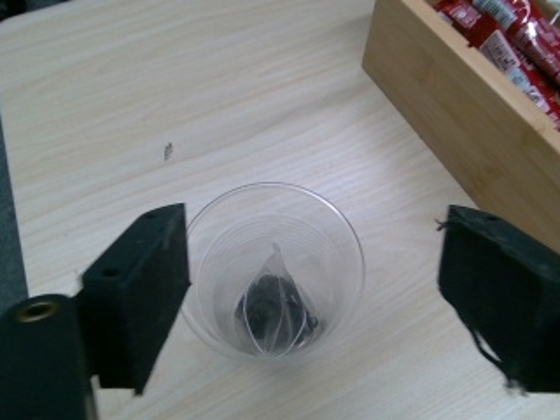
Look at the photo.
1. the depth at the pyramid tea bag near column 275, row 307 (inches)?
8.6 in.
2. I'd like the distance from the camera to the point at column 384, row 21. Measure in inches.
10.6 in.
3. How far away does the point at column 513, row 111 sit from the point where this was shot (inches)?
7.8 in.
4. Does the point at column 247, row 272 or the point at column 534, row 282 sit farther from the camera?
The point at column 247, row 272.
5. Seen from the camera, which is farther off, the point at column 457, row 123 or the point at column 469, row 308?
The point at column 457, row 123.
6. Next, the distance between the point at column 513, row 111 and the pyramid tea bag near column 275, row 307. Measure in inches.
6.6 in.
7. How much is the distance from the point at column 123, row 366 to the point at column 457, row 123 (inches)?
9.4 in.
